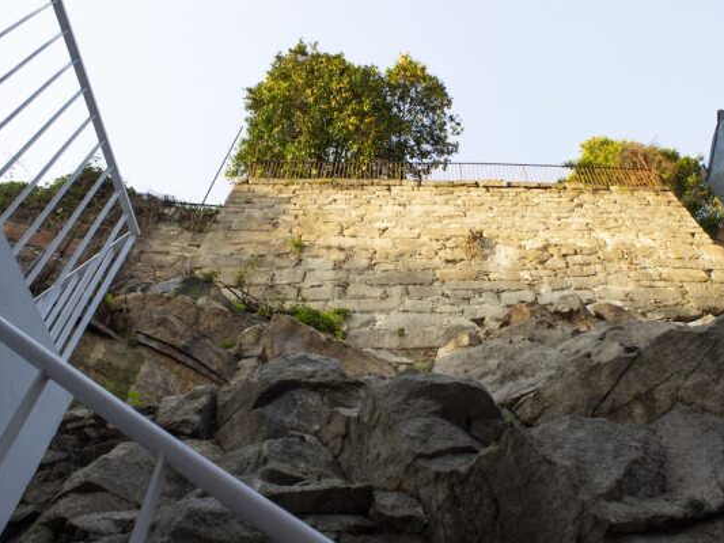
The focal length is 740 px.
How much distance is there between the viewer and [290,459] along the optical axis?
2775mm

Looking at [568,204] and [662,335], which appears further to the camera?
[568,204]

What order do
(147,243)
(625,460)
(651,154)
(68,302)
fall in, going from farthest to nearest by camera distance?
(651,154)
(147,243)
(68,302)
(625,460)

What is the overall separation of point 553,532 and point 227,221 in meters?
7.10

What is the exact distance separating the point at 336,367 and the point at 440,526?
1.63 metres

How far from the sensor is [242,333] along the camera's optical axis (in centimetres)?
590

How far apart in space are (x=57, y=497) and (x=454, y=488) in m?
1.50

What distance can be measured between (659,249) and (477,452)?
654 centimetres

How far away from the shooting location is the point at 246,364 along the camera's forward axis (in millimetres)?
5416

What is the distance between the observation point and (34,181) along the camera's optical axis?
265cm

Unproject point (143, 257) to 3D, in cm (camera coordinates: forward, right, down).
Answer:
(837, -244, -16)

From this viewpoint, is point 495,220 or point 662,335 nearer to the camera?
point 662,335

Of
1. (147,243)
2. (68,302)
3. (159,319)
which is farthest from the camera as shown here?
(147,243)

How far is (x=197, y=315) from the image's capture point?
6.00 meters

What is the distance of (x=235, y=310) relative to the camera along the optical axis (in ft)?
21.5

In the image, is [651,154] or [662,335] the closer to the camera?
[662,335]

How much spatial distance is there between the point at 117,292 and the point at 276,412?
14.3 feet

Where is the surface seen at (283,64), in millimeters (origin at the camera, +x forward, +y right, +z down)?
(13066, -1380, -3637)

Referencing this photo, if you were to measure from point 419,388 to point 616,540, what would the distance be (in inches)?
41.6

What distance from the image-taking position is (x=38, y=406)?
2.93 metres

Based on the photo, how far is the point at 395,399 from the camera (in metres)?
2.93

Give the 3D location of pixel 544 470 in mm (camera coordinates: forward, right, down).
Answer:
(2327, 576, 630)

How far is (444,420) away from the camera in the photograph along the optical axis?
2.87m
